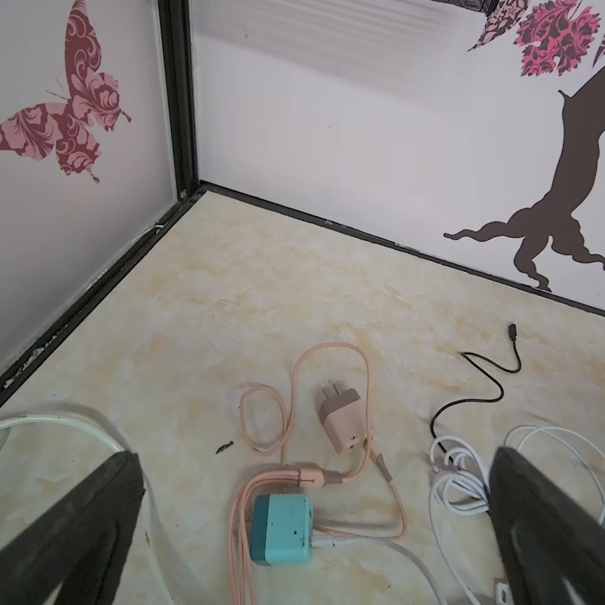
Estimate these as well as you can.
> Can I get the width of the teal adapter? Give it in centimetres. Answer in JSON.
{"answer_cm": 4.7}
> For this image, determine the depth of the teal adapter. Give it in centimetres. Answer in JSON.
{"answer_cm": 28.4}
